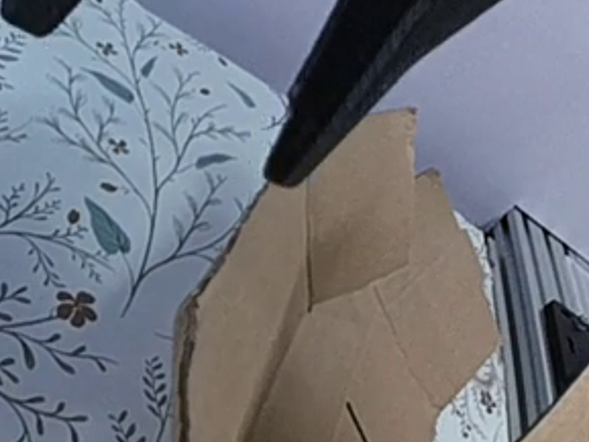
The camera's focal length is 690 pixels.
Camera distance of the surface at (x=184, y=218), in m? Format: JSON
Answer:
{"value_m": 0.345}
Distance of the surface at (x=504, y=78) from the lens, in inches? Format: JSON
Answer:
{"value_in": 21.5}
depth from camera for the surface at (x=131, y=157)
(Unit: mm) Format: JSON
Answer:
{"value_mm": 351}
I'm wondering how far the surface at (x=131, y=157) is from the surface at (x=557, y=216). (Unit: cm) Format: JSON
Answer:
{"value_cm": 43.0}
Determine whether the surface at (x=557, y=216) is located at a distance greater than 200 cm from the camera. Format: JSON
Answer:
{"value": false}
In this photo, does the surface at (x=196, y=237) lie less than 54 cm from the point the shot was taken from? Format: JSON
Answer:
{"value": true}
